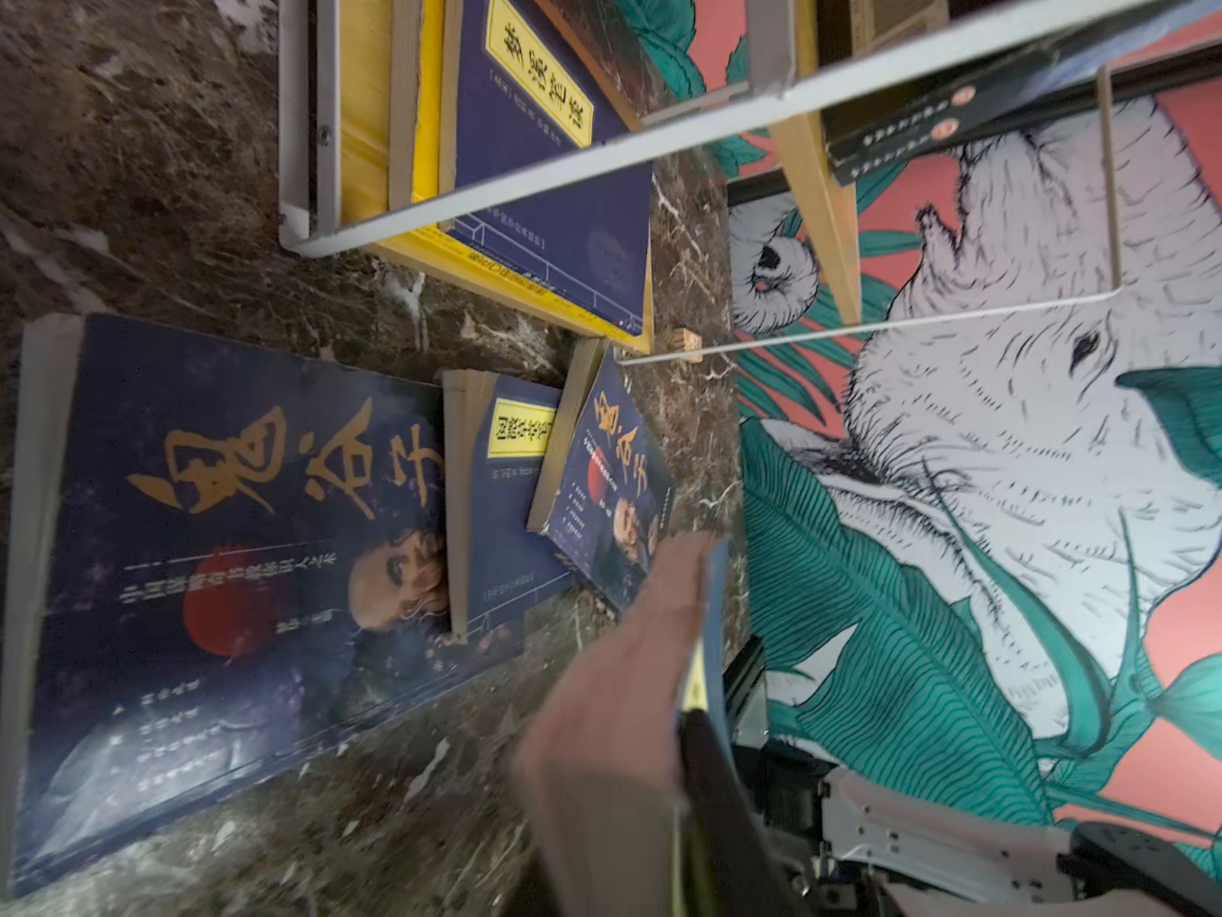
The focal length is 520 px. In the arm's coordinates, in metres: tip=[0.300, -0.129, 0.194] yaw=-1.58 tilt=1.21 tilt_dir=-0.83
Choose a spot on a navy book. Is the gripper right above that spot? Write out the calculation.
Navy book: at (224, 616)
Where the gripper would land: (183, 669)
Gap right in the picture ≈ 0.009 m
Gap up in the picture ≈ 0.014 m
Picture right, in the arm's axes = (cos(yaw), sin(yaw)) = (cos(-1.58), sin(-1.58)) = (-0.009, -1.000)
Picture up, in the arm's axes = (-sin(yaw), cos(yaw)) = (1.000, -0.009)
Move = gap right × picture right + gap up × picture up = 0.009 × (-0.009, -1.000) + 0.014 × (1.000, -0.009) = (0.014, -0.009) m
Target = tip + move = (0.300, -0.129) + (0.014, -0.009) = (0.314, -0.138) m
Length of the move = √(0.014² + (-0.009)²) = 0.017 m
Lined up (within 0.02 m)? 0.017 < 0.02, so yes
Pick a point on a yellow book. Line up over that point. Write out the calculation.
Yellow book: at (423, 250)
Where the gripper would land: (183, 669)
Gap right in the picture ≈ 0.053 m
Gap up in the picture ≈ 0.164 m
Picture right, in the arm's axes = (cos(yaw), sin(yaw)) = (cos(-1.58), sin(-1.58)) = (-0.009, -1.000)
Picture up, in the arm's axes = (-sin(yaw), cos(yaw)) = (1.000, -0.009)
Move = gap right × picture right + gap up × picture up = 0.053 × (-0.009, -1.000) + 0.164 × (1.000, -0.009) = (0.164, -0.054) m
Target = tip + move = (0.300, -0.129) + (0.164, -0.054) = (0.464, -0.183) m
Length of the move = √(0.164² + (-0.054)²) = 0.173 m
Lined up to begin with (within 0.02 m)? 0.173 ≥ 0.02, so no
